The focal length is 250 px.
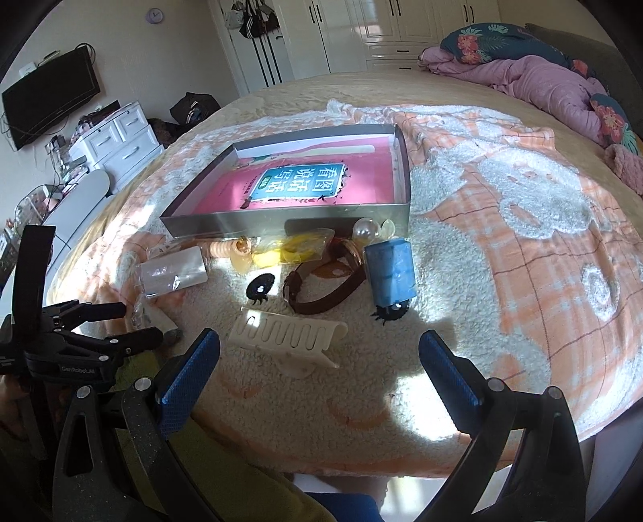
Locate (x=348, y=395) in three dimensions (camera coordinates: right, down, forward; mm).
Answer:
(19, 85, 143)

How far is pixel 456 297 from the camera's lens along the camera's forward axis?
0.539 feet

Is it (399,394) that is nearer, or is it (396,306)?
(399,394)

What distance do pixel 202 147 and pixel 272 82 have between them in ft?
9.972

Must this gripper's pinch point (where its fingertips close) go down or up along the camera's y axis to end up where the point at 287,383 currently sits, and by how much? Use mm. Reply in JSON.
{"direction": "down", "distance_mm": 46}

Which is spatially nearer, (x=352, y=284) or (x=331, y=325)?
(x=331, y=325)

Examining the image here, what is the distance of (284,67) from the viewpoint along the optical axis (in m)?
2.455

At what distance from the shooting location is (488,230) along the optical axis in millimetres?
194

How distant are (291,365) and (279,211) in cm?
14.0

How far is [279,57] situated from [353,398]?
3.584 metres

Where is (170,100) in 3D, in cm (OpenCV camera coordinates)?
(-144.9, -159.1, 168.2)

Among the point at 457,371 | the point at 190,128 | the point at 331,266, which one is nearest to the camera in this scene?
the point at 457,371

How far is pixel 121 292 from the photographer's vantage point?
24.3 centimetres

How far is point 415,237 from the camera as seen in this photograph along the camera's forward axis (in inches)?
8.64

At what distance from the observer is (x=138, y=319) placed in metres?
0.189

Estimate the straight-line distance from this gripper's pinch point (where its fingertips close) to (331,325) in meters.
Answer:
0.010

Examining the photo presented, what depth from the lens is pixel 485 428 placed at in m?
0.045

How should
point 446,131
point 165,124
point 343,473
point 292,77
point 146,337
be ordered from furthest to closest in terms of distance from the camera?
point 292,77 → point 165,124 → point 446,131 → point 146,337 → point 343,473

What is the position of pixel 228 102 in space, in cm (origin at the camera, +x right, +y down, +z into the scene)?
(-121.8, -216.9, 263.2)

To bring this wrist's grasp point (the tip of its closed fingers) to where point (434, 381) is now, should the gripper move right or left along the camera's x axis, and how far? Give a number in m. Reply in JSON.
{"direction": "right", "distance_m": 0.047}

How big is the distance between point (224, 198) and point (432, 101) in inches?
25.25

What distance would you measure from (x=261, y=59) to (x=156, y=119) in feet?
6.524

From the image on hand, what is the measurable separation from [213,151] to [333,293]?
1.704 feet

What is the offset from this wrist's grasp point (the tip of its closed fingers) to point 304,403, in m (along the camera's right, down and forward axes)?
(-0.011, 0.057, 0.018)

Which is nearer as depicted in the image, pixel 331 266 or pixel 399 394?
pixel 399 394

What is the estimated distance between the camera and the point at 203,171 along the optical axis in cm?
35.4

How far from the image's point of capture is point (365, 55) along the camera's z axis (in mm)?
1839
